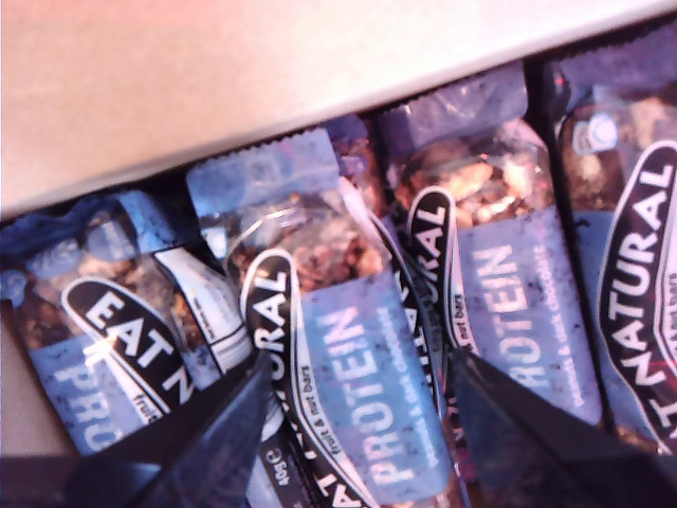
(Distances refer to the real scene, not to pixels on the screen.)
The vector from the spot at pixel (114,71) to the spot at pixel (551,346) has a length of 125 millimetres.
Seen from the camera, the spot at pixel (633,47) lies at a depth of 115 millimetres.
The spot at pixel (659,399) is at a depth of 133 millimetres.
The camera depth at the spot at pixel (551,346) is 136 millimetres.
